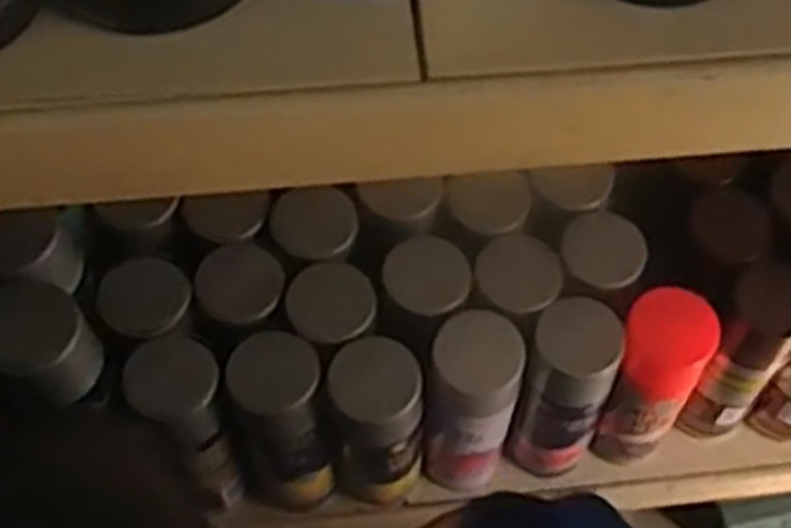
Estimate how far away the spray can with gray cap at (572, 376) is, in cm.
81.9
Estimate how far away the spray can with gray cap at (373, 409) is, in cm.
78.3
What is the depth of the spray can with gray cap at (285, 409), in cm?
79.7
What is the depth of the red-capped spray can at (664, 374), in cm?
81.4
